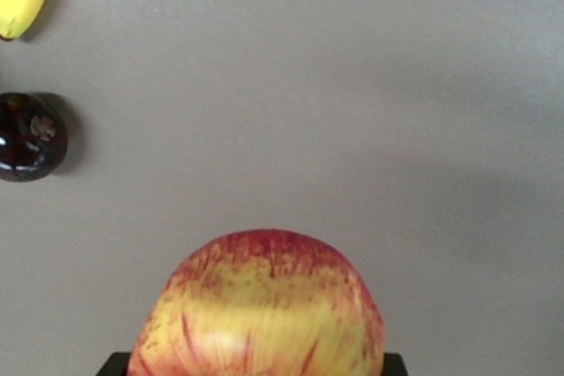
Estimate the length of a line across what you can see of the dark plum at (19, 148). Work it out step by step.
Real size ≈ 5.8 cm
Edges: (19, 93), (19, 181)
Size in the image = 181 - 93 = 88 px
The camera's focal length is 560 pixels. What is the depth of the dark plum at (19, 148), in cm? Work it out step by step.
Distance from the camera = focal length · real size / size in the image = 560 · 5.8 / 88 = 36.9 cm
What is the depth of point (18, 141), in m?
0.360
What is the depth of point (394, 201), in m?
0.424
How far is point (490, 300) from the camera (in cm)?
44.9
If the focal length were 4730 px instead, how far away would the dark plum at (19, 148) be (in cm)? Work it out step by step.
Distance from the camera = focal length · real size / size in the image = 4730 · 5.8 / 88 = 311.8 cm
